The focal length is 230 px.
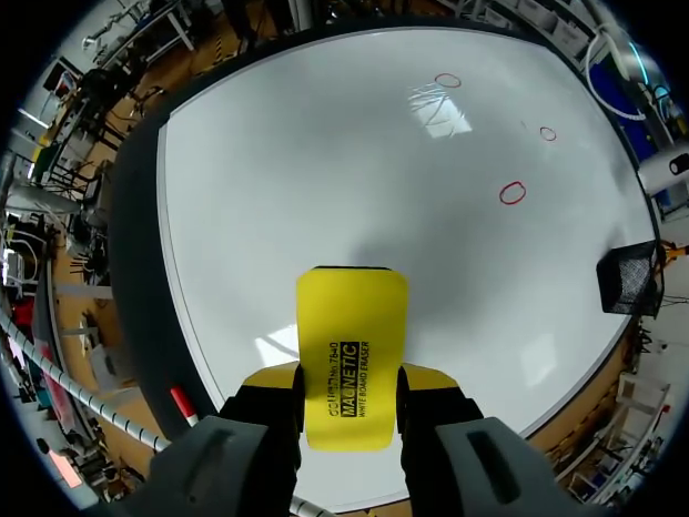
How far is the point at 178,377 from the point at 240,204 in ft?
0.669

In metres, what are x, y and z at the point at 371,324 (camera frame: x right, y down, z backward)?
(0.011, 0.028, -0.096)

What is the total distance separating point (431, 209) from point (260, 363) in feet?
0.656

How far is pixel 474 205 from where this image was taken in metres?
0.185

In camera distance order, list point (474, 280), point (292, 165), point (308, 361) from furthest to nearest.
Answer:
point (292, 165), point (474, 280), point (308, 361)

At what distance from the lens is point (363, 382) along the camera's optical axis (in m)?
0.094

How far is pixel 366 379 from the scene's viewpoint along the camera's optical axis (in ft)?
0.310

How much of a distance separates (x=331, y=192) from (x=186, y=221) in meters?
0.156

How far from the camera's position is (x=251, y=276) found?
19.1 cm

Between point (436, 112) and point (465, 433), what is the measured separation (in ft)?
0.867

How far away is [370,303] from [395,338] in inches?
0.78

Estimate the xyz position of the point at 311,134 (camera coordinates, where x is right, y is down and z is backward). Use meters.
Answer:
(-0.033, -0.121, -0.205)

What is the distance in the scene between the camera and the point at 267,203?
198mm

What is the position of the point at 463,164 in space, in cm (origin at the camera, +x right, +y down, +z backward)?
(11.3, -9.1, -19.1)

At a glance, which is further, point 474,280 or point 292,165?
point 292,165

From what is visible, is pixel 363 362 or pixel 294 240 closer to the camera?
pixel 363 362

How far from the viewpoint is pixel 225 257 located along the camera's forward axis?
7.68 inches

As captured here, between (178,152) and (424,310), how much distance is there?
0.331 metres

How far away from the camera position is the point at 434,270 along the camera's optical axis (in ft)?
0.594

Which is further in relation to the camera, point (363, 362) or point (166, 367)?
point (166, 367)

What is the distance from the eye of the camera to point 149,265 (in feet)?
0.670

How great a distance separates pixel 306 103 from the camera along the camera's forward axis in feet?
0.693

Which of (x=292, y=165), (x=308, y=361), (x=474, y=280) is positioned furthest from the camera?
(x=292, y=165)
